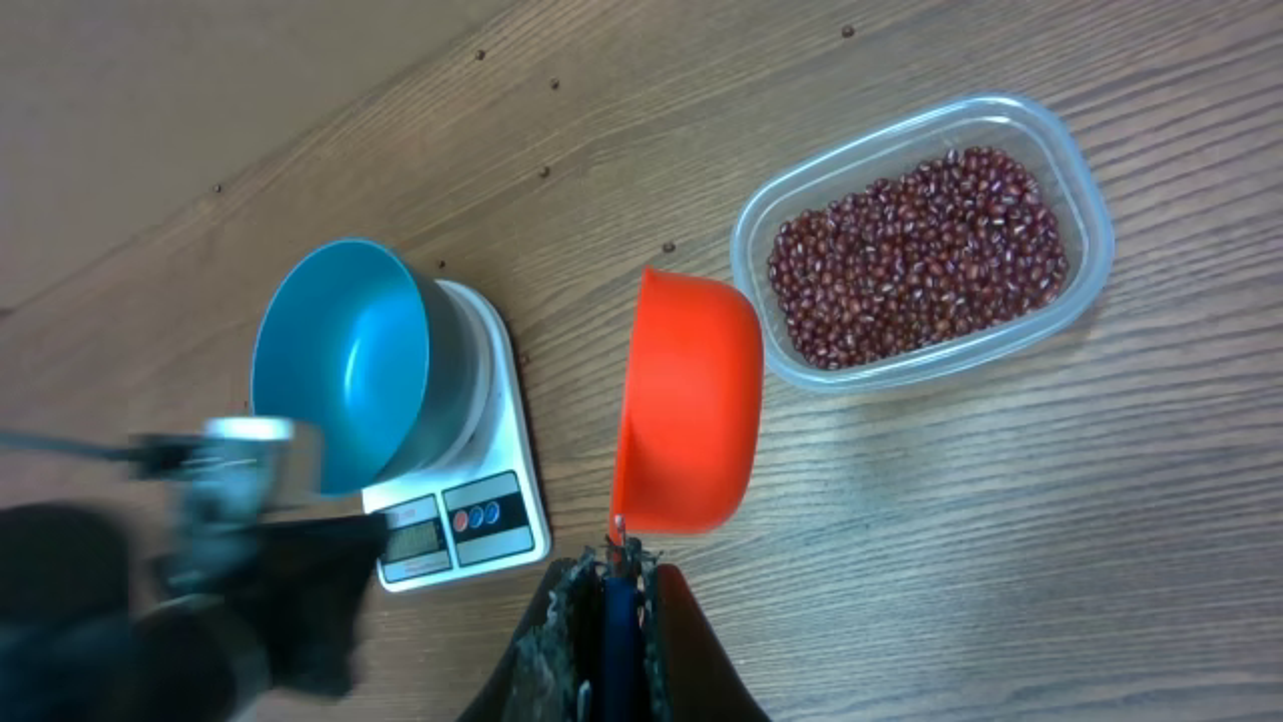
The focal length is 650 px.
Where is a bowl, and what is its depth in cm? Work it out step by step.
Pixel: (1005, 121)
Opposite edges: (876, 131), (968, 368)
Apparent size = √((968 − 876)² + (368 − 131)²) = 254 px
Physical size ≈ 12.0 cm
Depth = focal length × physical size / apparent size = 650 × 12.0 / 254 = 30.7 cm
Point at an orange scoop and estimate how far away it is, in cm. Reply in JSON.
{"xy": [692, 384], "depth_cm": 11.0}
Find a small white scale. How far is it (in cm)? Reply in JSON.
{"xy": [462, 508], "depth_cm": 45.7}
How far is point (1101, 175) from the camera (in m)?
0.33
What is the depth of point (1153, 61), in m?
0.33
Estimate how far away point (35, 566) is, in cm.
19.2
